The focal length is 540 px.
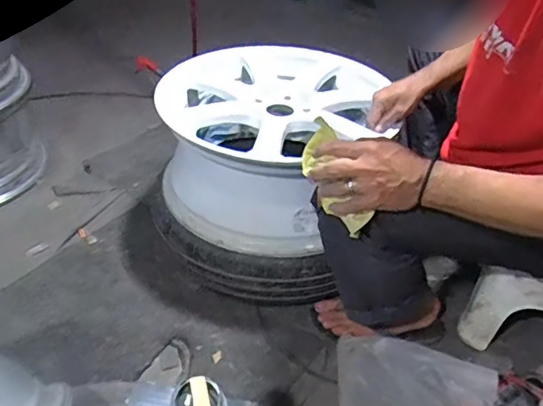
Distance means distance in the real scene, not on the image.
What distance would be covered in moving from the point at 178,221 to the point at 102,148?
2.067 feet

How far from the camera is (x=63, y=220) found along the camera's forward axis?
4.126ft

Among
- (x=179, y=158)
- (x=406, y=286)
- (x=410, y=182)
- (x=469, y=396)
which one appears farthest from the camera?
(x=179, y=158)

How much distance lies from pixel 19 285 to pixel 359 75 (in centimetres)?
82.3

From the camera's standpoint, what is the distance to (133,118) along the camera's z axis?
66.34 inches

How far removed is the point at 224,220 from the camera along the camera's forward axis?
39.62 inches

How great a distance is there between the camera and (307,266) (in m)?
1.020

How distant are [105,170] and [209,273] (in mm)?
584

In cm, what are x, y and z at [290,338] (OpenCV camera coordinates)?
(3.5, 25.7, 102.9)

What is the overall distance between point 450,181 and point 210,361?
0.553 meters

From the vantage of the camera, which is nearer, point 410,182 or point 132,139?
point 410,182

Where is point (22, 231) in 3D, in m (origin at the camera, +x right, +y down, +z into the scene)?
(-0.568, 0.066, 1.237)

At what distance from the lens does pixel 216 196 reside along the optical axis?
3.212ft

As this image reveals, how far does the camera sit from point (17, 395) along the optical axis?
619 mm

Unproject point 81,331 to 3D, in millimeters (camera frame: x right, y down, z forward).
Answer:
(-363, 245, 1036)

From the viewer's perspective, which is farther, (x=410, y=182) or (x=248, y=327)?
(x=248, y=327)

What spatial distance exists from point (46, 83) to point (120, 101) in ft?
1.130

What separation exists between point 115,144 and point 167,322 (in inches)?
27.99

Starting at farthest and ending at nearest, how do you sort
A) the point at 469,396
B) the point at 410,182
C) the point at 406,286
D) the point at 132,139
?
the point at 132,139 > the point at 406,286 > the point at 469,396 > the point at 410,182

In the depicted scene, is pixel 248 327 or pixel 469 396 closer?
pixel 469 396

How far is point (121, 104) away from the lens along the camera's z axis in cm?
179.6

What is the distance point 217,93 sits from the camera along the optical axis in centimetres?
111.4

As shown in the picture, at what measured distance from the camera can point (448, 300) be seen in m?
1.170
